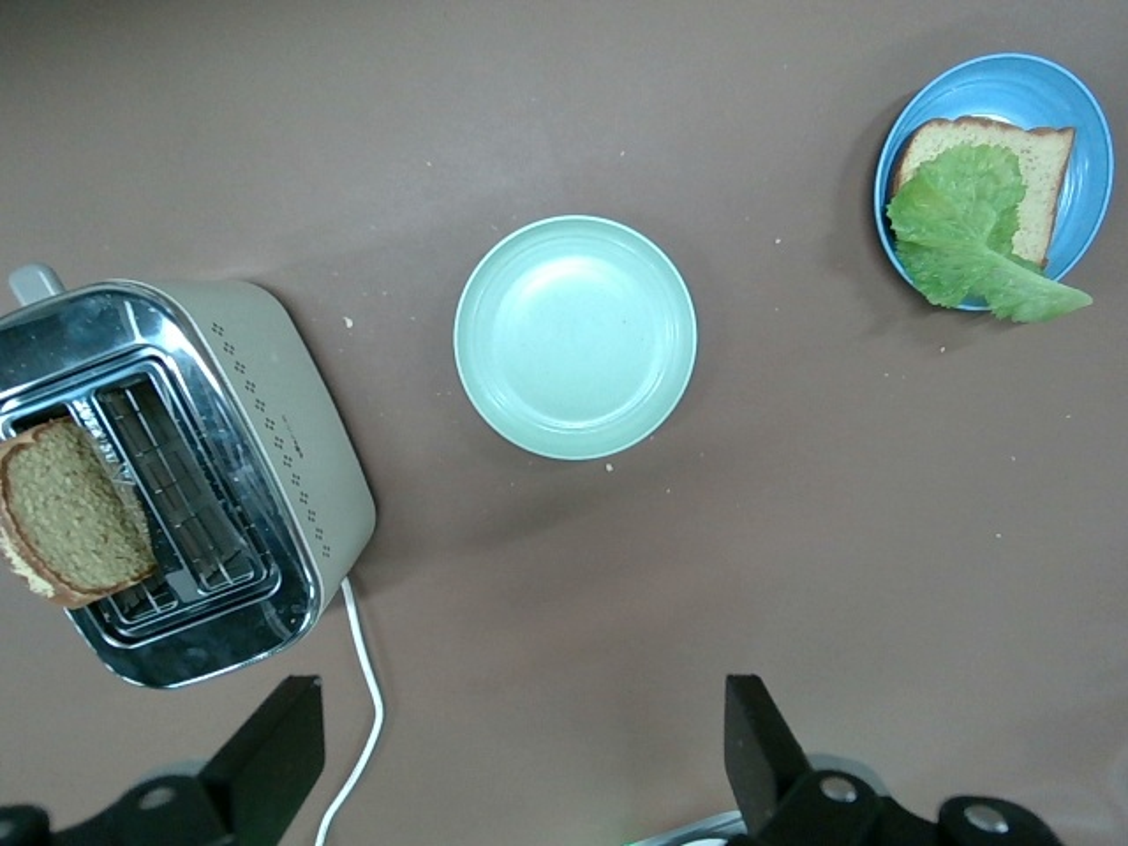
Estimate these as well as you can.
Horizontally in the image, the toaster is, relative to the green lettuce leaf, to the left.
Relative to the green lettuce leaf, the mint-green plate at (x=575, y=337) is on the left in the image.
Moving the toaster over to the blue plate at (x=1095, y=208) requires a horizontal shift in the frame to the right.
